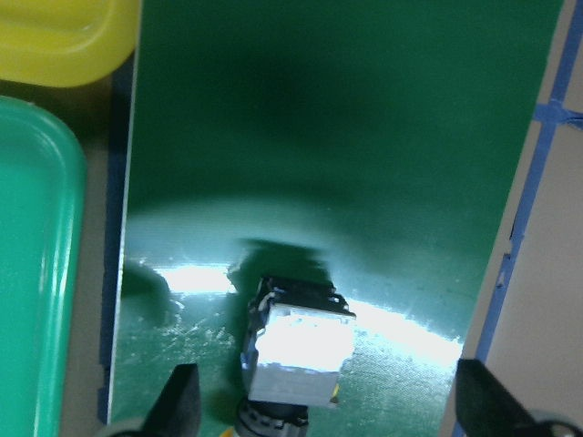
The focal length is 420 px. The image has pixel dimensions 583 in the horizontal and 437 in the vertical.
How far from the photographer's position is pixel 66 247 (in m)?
0.193

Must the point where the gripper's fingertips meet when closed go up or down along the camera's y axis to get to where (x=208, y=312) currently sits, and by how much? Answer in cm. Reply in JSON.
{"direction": "up", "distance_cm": 2.1}

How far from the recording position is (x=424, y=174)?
16.6 centimetres

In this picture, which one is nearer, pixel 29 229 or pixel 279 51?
pixel 279 51

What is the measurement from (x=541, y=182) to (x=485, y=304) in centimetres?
8.5

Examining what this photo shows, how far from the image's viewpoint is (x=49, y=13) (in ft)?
0.608

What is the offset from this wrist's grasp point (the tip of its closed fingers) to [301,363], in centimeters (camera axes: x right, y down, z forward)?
(-0.9, -0.3, 0.1)

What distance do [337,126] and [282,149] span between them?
2.2 centimetres

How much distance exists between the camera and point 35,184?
0.204 m

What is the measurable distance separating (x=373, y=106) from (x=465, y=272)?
82 mm

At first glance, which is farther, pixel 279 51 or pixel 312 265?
pixel 312 265

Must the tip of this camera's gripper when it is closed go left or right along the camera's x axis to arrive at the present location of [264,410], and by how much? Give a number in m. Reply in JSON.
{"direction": "left", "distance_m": 0.023}

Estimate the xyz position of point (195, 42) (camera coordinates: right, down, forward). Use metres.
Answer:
(-0.032, -0.059, 0.139)

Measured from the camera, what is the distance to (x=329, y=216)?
0.164 metres

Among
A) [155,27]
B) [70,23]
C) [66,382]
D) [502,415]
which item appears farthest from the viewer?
[66,382]

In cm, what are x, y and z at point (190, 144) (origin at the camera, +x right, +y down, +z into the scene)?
(-3.6, -2.6, 14.8)

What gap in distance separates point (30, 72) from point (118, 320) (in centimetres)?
10.4

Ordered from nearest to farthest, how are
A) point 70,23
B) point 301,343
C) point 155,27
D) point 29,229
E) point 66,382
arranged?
point 155,27, point 301,343, point 70,23, point 29,229, point 66,382

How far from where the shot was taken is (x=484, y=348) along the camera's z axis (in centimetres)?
28.8

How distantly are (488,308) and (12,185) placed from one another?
0.937ft

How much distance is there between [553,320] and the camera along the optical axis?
0.295 metres

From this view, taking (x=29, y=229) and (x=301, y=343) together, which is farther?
(x=29, y=229)

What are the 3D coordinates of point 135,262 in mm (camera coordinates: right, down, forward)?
(-58, 16, 155)

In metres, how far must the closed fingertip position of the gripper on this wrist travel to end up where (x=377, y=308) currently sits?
0.036

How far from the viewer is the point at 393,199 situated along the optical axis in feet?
0.547

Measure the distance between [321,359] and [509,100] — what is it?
0.123 m

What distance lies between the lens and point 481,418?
0.410 feet
